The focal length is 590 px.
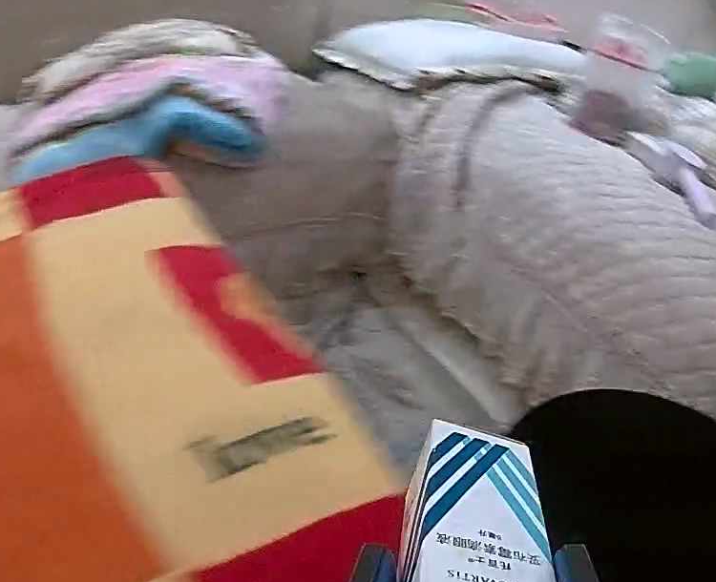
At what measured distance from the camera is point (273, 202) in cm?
111.4

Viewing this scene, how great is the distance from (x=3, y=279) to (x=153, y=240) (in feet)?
0.374

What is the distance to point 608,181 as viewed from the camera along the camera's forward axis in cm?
87.1

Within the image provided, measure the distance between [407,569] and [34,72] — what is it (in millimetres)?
1577

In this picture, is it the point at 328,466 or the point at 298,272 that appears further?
the point at 298,272

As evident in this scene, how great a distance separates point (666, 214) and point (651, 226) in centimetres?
4.6

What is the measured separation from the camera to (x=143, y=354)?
11.72 inches

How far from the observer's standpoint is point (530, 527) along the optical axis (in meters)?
0.112

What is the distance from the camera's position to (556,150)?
98.2cm

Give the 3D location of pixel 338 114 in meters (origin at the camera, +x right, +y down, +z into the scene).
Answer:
(-0.050, -0.364, 1.173)

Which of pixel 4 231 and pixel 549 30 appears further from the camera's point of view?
pixel 549 30

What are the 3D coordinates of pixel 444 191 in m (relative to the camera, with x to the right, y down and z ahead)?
(0.158, -0.193, 1.112)

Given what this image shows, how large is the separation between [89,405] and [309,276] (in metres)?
0.989

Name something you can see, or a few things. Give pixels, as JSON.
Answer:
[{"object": "bin", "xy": [672, 535]}]

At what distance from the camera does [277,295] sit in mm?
1222

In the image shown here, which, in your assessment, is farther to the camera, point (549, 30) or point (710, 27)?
point (549, 30)

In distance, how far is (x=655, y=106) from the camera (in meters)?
1.080

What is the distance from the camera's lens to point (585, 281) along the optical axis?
32.12 inches
